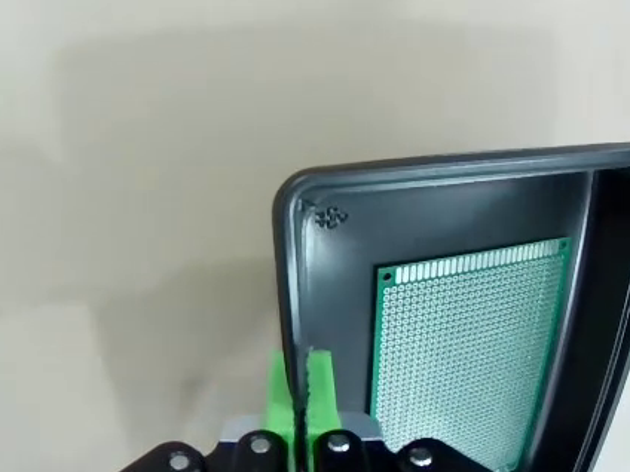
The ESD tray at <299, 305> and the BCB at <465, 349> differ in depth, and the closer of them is the ESD tray.
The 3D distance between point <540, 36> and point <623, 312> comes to 12.9cm.
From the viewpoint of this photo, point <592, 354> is 18.6cm away.
